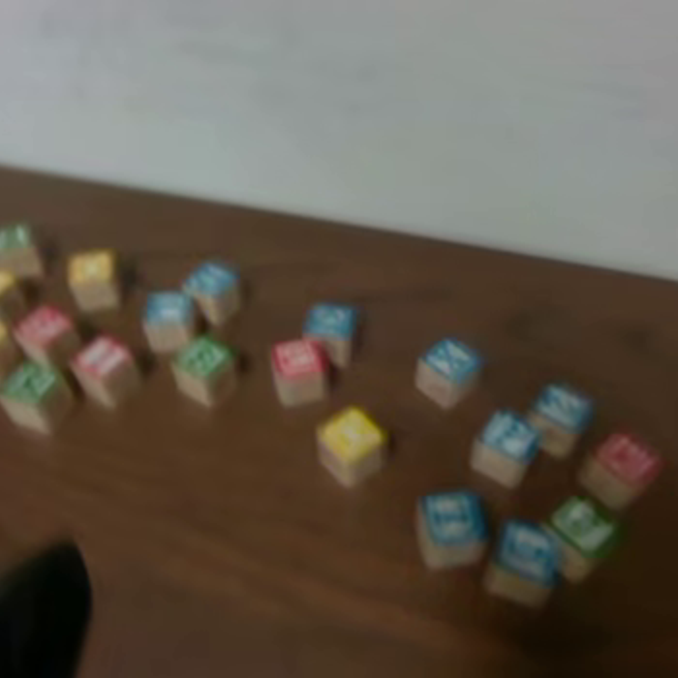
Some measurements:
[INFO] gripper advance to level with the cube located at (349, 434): 25.9 cm
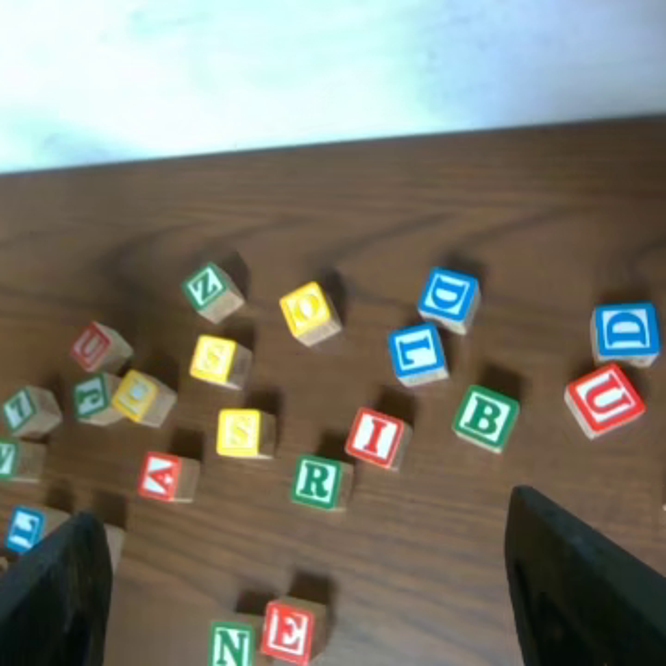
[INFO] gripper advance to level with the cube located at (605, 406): 21.1 cm
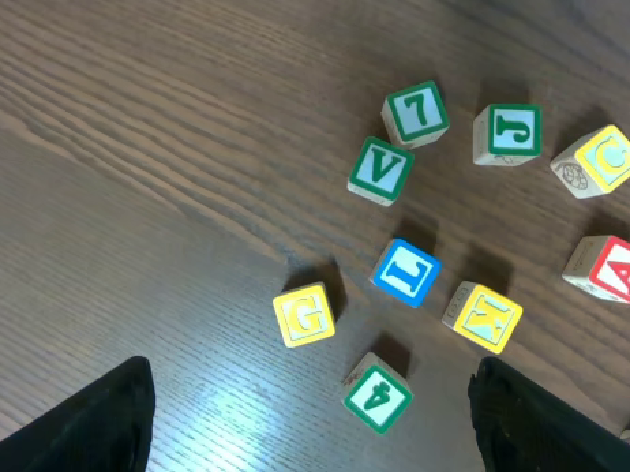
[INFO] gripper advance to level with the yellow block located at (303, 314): 13.6 cm
